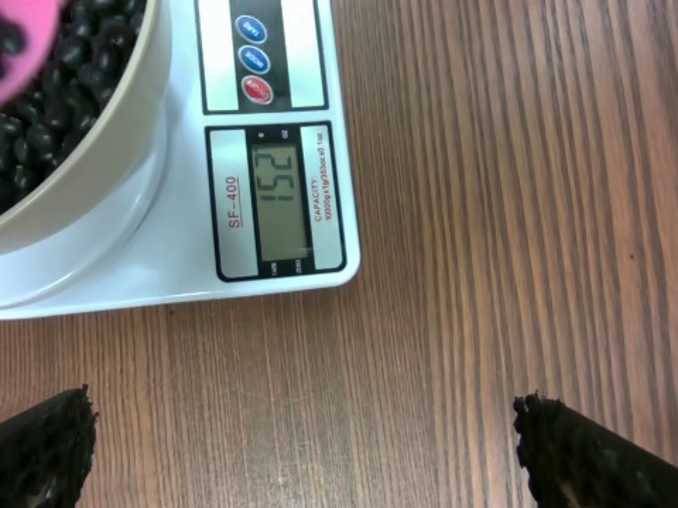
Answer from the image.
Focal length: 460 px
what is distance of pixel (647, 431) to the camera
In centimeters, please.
22
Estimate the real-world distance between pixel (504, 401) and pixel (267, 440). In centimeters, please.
11
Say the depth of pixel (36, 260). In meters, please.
0.17
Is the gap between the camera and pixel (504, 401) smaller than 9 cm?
no
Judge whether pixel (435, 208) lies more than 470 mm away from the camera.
no
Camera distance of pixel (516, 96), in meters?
0.23
